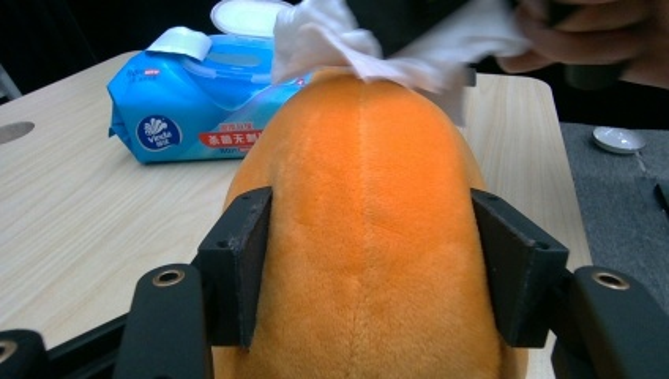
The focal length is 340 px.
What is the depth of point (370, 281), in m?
0.073
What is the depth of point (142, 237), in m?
0.222
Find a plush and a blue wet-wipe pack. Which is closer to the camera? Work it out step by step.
Plush: pixel (374, 310), depth ≈ 7.1 cm
Blue wet-wipe pack: pixel (193, 106), depth ≈ 25.0 cm
Comparison: 7.1 < 25.0
Closer: plush
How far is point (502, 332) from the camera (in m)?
0.077
